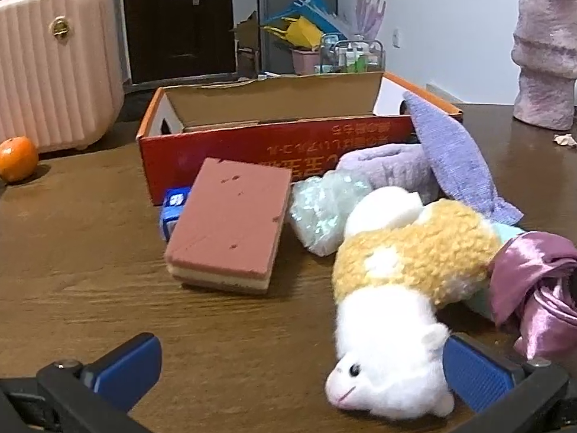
<question>Tell me if the pink sponge block would slide into a 3 centimeters opening without touching the sides. Return a boolean.</question>
<answer>False</answer>
<question>Which is farther from the spot the photo was taken from, the red cardboard box or the pink sponge block?</question>
<answer>The red cardboard box</answer>
<question>How far does the pink sponge block at <224, 240> sit from the pink suitcase at <28, 61>?</question>
<answer>42.6 centimeters</answer>
<question>Ranking the yellow-and-white plush toy and the pink suitcase by distance from the camera, which comes out farther?</question>
<answer>The pink suitcase</answer>
